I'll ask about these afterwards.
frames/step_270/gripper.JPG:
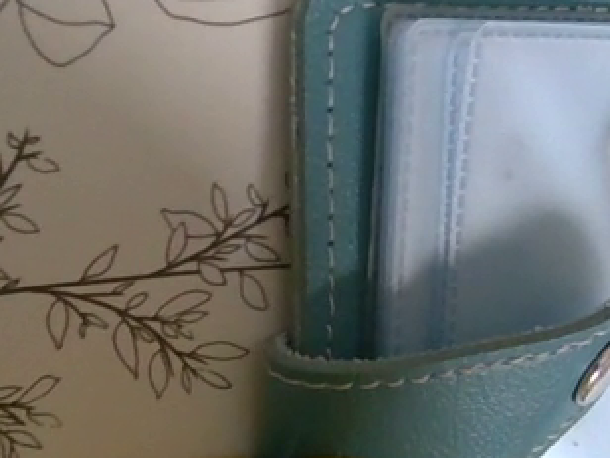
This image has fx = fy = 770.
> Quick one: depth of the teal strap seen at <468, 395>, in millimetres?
87
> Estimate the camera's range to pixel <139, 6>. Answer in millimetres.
76
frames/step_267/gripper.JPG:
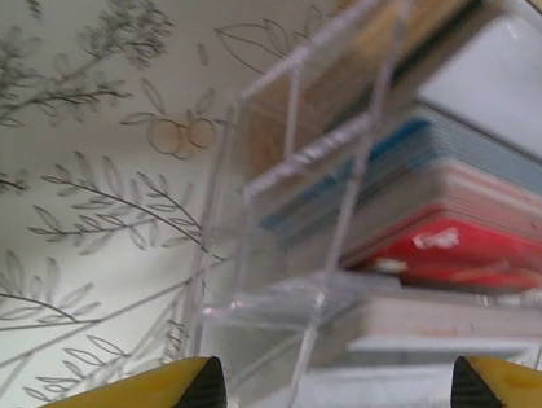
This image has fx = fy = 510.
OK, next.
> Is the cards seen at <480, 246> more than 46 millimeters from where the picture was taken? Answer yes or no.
Yes
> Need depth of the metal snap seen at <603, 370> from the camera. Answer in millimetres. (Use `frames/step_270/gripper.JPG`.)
93
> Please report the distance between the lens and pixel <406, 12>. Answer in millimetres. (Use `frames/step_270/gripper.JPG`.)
85
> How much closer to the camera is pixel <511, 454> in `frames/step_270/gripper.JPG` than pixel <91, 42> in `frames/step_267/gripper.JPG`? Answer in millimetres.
33
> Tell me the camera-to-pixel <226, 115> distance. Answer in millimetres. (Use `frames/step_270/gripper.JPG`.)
83
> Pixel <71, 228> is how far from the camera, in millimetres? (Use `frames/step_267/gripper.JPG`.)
125
